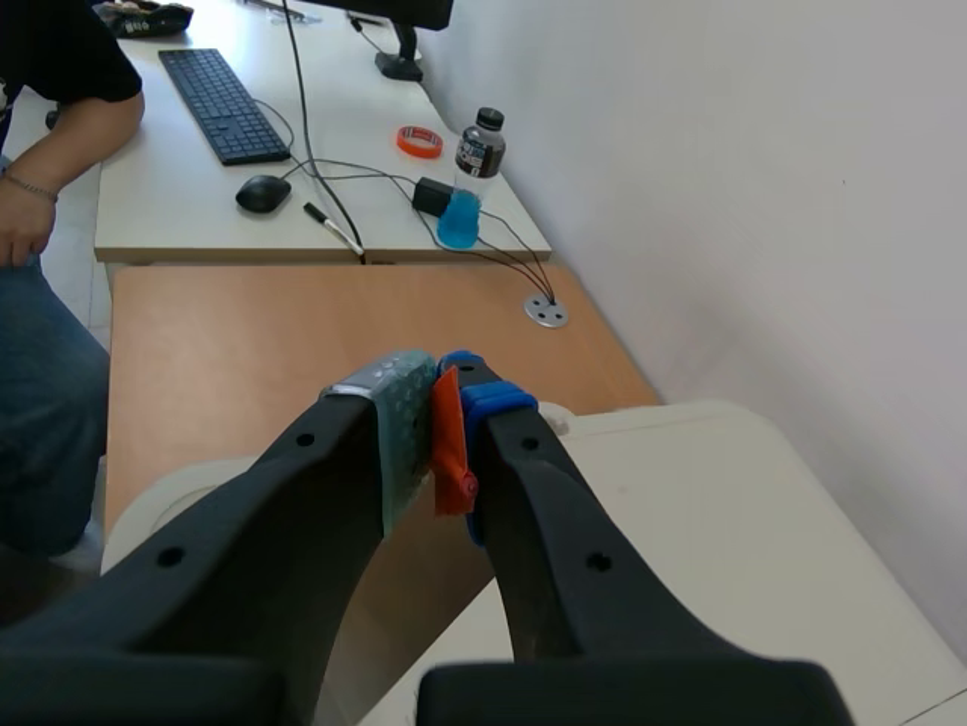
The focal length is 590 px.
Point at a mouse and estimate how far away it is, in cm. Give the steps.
Pixel: (263, 192)
Opposite edges: (237, 194), (289, 194)
Size in pixels = 289 - 237 = 52 px
Physical size ~ 7.4 cm
Depth = focal length * physical size / size in pixels = 590 * 7.4 / 52 = 84.0 cm
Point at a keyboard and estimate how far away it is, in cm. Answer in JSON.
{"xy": [236, 129], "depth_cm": 99.6}
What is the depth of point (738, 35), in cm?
69.5
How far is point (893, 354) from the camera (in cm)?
57.6
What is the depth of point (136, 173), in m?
0.869
